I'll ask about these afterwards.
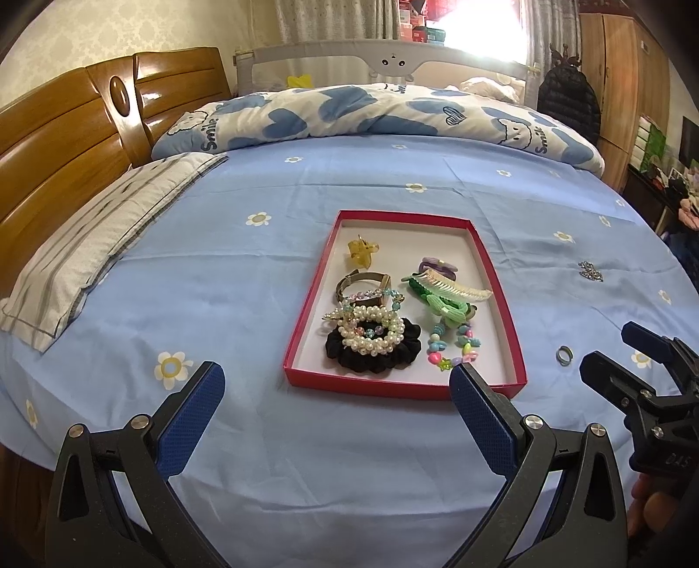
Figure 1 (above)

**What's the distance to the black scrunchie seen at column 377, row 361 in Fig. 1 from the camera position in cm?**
The z-distance from the camera to the black scrunchie seen at column 377, row 361 in Fig. 1 is 22.5 cm.

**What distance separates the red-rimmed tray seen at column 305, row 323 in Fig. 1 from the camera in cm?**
The photo places the red-rimmed tray seen at column 305, row 323 in Fig. 1 at a depth of 26.8 cm.

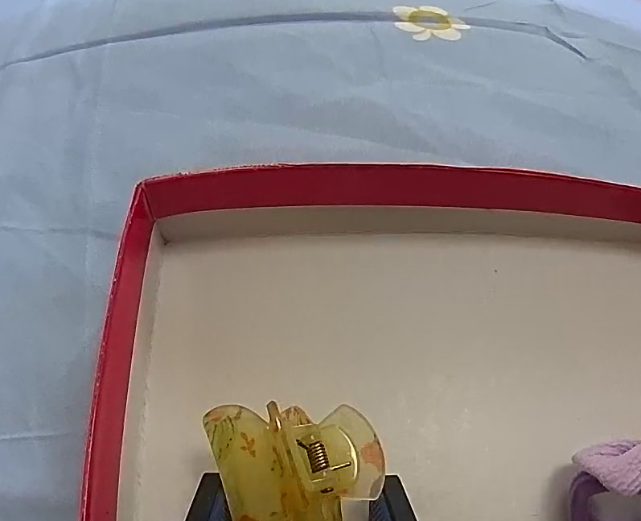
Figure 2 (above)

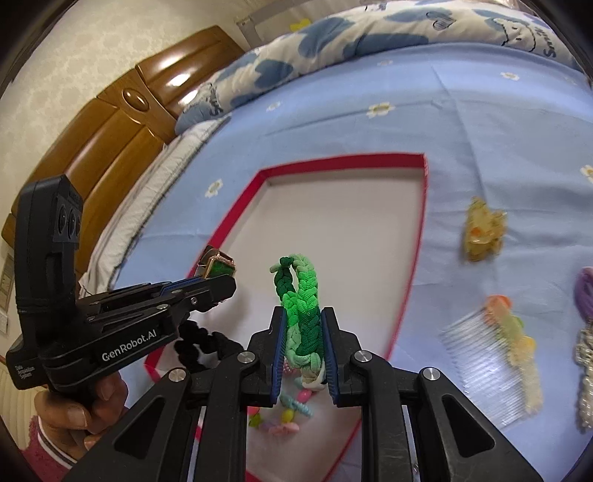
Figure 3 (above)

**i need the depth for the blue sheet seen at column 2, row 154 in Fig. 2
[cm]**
The depth of the blue sheet seen at column 2, row 154 in Fig. 2 is 19.6 cm.

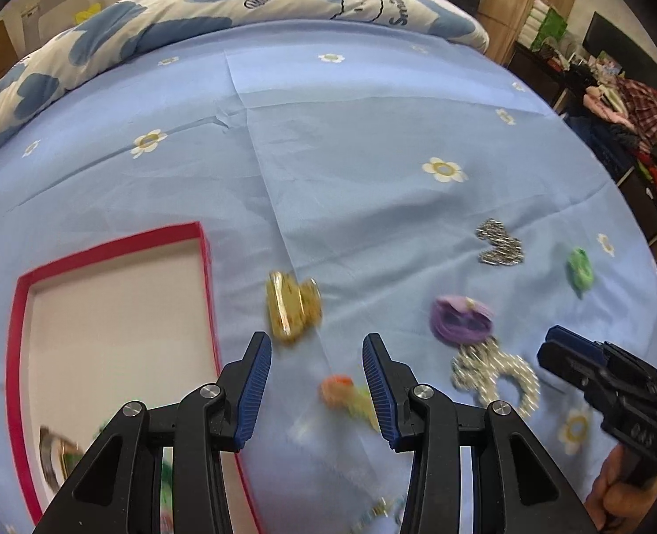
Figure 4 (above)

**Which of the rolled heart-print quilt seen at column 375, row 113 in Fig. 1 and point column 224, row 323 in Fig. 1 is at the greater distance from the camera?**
Of the pair the rolled heart-print quilt seen at column 375, row 113 in Fig. 1 and point column 224, row 323 in Fig. 1, the one farther out is the rolled heart-print quilt seen at column 375, row 113 in Fig. 1.

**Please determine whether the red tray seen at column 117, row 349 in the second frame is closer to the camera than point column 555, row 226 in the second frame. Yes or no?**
Yes.

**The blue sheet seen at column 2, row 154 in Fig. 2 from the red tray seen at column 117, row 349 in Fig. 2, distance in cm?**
Measured point to point, the blue sheet seen at column 2, row 154 in Fig. 2 and the red tray seen at column 117, row 349 in Fig. 2 are 14.3 cm apart.

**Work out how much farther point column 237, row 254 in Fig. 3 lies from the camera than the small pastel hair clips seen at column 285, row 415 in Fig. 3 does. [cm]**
Taking the small pastel hair clips seen at column 285, row 415 in Fig. 3 as the reference, point column 237, row 254 in Fig. 3 is farther away by 12.7 cm.

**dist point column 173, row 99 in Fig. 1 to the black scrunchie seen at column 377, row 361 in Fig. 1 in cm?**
The straight-line distance between point column 173, row 99 in Fig. 1 and the black scrunchie seen at column 377, row 361 in Fig. 1 is 140.4 cm.

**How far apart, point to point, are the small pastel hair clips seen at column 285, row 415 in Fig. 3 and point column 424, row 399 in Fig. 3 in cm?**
Measured point to point, the small pastel hair clips seen at column 285, row 415 in Fig. 3 and point column 424, row 399 in Fig. 3 are 10.7 cm apart.

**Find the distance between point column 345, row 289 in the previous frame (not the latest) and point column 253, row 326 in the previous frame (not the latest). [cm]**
The distance of point column 345, row 289 in the previous frame (not the latest) from point column 253, row 326 in the previous frame (not the latest) is about 8.5 cm.

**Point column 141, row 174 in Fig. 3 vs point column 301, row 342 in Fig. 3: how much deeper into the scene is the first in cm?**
The front-to-back separation from point column 301, row 342 in Fig. 3 back to point column 141, row 174 in Fig. 3 is 68.2 cm.

